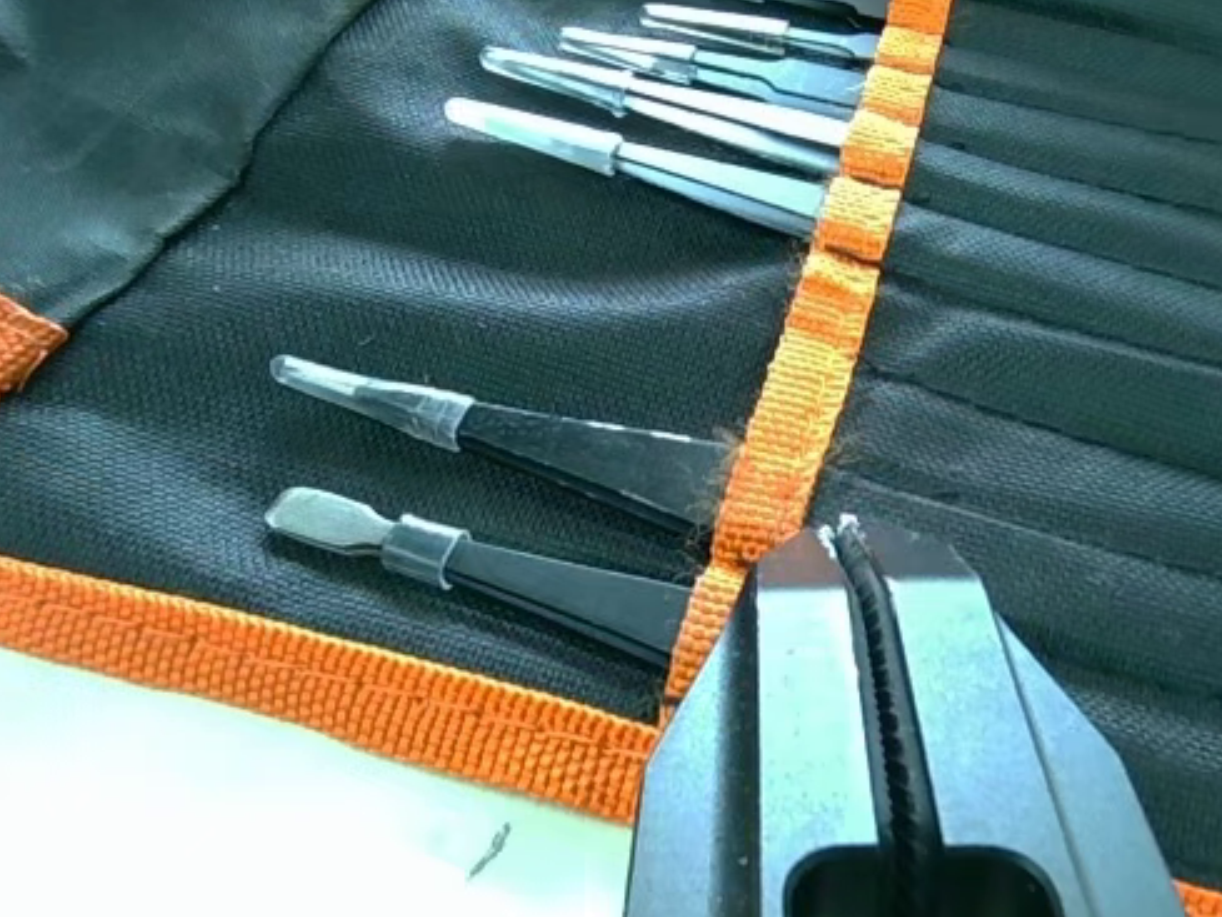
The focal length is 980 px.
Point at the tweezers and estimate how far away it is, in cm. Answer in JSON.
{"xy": [808, 86], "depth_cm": 14.6}
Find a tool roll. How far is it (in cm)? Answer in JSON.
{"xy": [1035, 353], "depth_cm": 12.0}
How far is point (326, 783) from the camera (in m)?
0.09
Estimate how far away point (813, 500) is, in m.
0.11
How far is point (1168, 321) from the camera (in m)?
0.13
